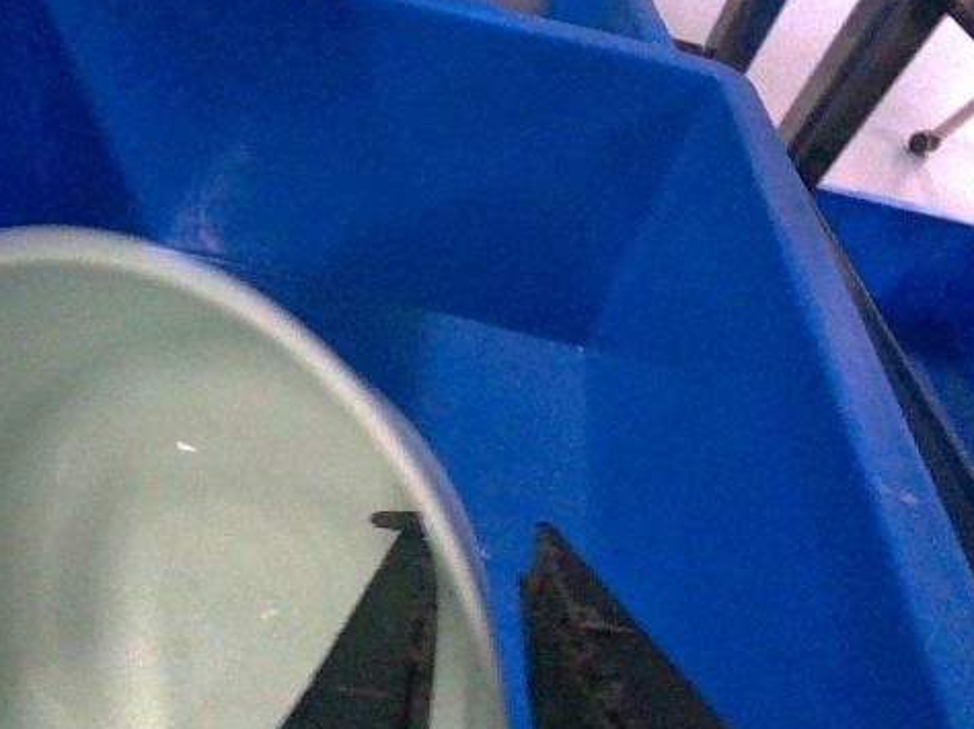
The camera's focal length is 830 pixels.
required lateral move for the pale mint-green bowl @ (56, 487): left
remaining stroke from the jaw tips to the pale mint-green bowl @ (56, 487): 3 cm
